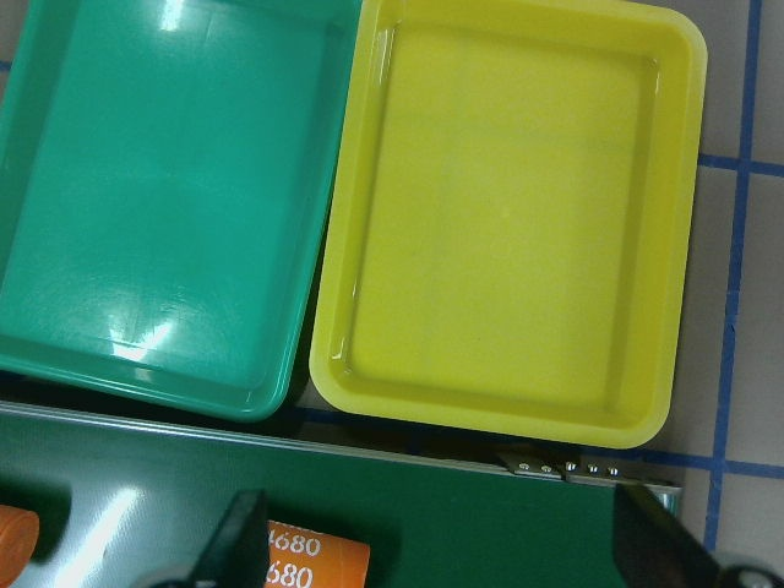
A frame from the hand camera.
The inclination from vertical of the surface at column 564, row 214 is 90°.
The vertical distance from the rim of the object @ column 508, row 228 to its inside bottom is 3 centimeters.
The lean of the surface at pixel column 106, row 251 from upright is 90°.
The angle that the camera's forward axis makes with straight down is 4°.
